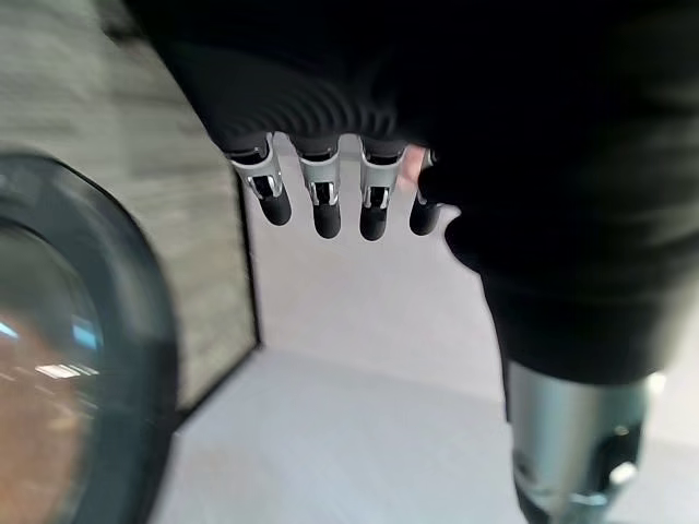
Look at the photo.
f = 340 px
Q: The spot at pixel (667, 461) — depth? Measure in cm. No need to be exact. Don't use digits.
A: Ninety-three centimetres
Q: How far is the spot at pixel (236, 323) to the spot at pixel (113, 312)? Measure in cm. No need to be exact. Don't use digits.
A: One hundred fourteen centimetres
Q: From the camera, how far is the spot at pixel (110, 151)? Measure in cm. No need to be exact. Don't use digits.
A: Seventy-seven centimetres
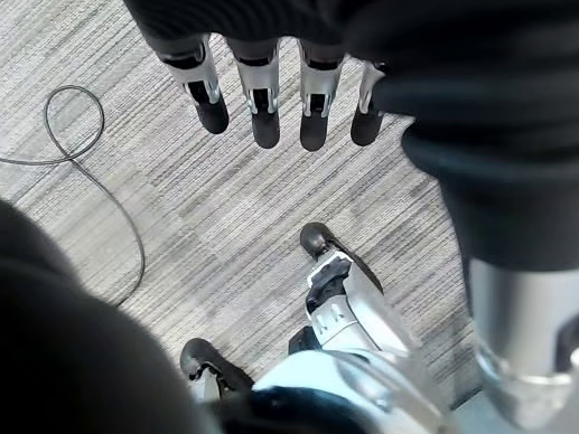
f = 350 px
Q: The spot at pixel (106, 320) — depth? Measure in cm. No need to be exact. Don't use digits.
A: Nine centimetres
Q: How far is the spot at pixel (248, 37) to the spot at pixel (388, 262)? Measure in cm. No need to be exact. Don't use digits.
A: Fifty-four centimetres
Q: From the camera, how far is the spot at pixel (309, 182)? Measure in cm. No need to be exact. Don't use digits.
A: Fifty-eight centimetres
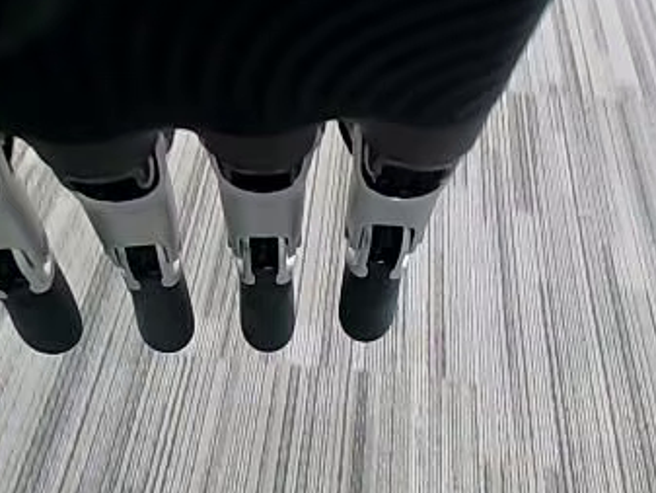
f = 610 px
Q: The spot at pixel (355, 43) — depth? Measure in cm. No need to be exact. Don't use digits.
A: Six centimetres
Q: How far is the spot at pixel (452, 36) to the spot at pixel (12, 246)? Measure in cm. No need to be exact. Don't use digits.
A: Eight centimetres
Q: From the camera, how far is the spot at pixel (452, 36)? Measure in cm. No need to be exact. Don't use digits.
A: Seven centimetres
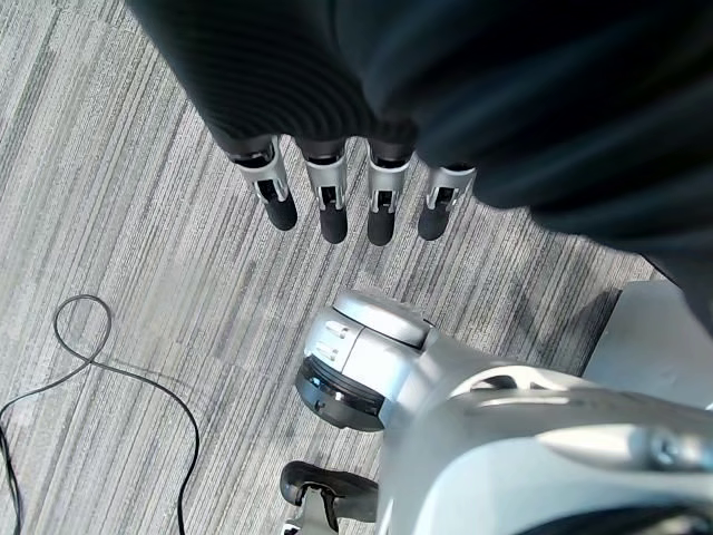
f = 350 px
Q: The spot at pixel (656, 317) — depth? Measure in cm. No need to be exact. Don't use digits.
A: Forty-six centimetres
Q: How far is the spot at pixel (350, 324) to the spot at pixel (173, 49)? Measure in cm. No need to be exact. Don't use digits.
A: Nineteen centimetres
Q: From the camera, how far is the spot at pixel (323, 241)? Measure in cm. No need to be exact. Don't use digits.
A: Fifty-five centimetres
